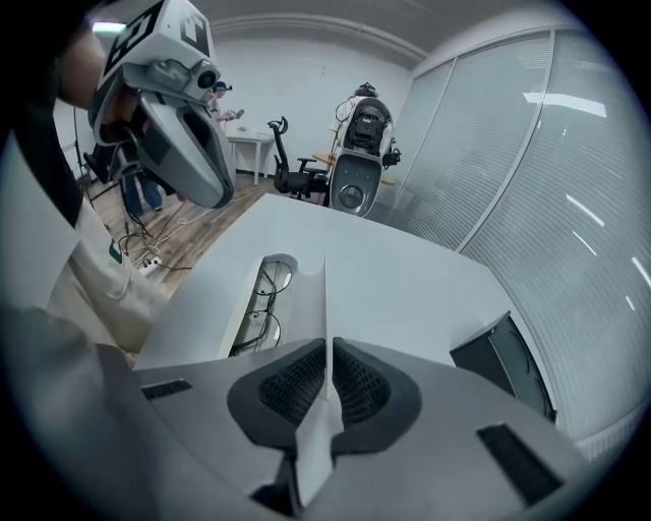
How far is the point at (393, 182) from where the picture was taken?
A. 1.5 m
B. 0.3 m
C. 0.5 m
D. 0.8 m
Answer:
A.
Next: the point at (448, 250) or the point at (330, 213), which is closer to the camera?
A. the point at (448, 250)
B. the point at (330, 213)
Answer:
B.
Pick the farther one: the point at (287, 165) or the point at (236, 158).
A. the point at (287, 165)
B. the point at (236, 158)
Answer:
B.
Distance of the point at (254, 168) from the lens?
A. 23.0 m
B. 2.5 m
C. 10.9 m
D. 5.2 m
Answer:
B.
